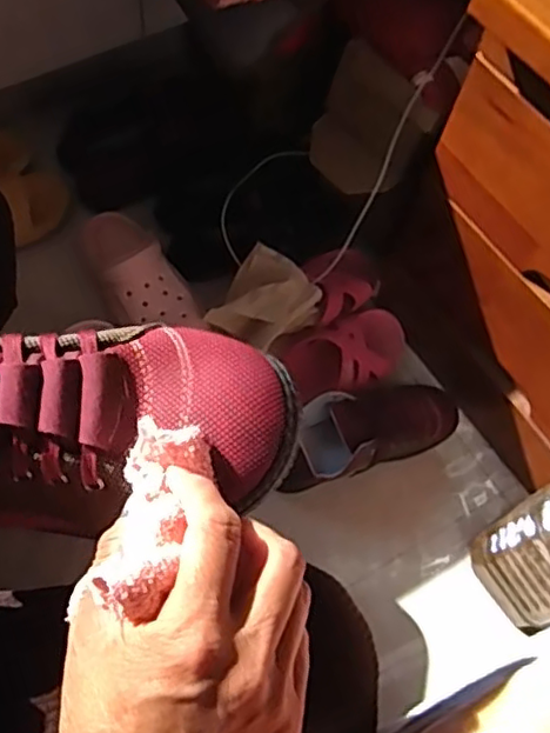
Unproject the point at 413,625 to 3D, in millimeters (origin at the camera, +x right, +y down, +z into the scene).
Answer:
(149, 287, 825)

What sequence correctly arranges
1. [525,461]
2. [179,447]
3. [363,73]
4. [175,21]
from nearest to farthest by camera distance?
1. [179,447]
2. [363,73]
3. [525,461]
4. [175,21]

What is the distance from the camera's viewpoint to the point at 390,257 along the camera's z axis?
3.289 feet

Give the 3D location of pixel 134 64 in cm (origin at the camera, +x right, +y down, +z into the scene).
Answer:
(-22.4, -47.9, 108.3)

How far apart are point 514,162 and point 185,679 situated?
584mm

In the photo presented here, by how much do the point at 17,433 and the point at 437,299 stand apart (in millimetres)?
768

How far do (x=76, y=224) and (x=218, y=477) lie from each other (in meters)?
0.79

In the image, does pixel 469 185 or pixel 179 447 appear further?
pixel 469 185

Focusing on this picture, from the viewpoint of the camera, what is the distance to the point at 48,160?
1017 mm

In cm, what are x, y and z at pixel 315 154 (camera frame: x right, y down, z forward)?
(5.0, -27.9, 93.2)

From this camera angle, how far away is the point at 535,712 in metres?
0.36

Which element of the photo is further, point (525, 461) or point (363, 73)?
point (525, 461)

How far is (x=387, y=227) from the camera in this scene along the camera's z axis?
0.99 metres

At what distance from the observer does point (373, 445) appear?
0.82 m

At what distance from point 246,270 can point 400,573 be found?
0.41 metres

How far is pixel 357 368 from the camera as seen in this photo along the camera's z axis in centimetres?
91.4

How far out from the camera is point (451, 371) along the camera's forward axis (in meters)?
0.97

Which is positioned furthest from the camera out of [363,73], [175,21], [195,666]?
[175,21]

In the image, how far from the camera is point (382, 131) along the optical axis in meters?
0.83

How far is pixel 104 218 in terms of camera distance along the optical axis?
98.1cm

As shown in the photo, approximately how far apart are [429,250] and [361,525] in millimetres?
374
